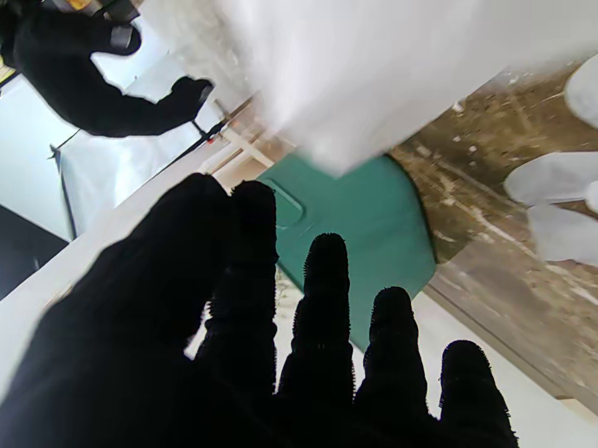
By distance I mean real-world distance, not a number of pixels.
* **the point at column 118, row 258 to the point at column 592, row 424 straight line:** 24 inches
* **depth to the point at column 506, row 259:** 11 inches
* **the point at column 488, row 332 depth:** 19 inches
